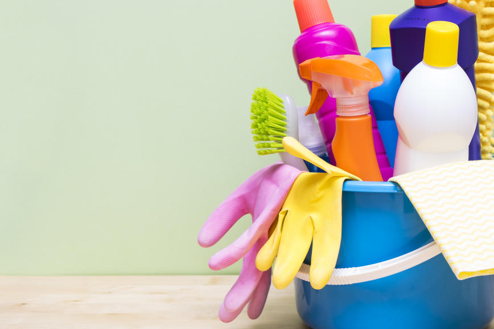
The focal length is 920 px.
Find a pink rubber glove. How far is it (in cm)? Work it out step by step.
Position in the image: (251, 239)
Opposite edges: (227, 321), (264, 167)
Size in the image = √((264 - 227)² + (321 - 167)²) = 158 px
Physical size ≈ 19.6 cm
Distance from the camera = focal length · physical size / size in the image = 920 · 19.6 / 158 = 114.1 cm
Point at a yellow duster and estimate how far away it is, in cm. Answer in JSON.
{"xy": [487, 3], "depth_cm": 118.4}
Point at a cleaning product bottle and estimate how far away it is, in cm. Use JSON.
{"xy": [416, 31], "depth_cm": 110.4}
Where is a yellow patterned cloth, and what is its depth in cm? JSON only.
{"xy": [488, 217], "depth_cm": 100.3}
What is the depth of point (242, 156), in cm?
139.1
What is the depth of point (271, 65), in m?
1.38
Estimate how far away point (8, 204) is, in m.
1.42
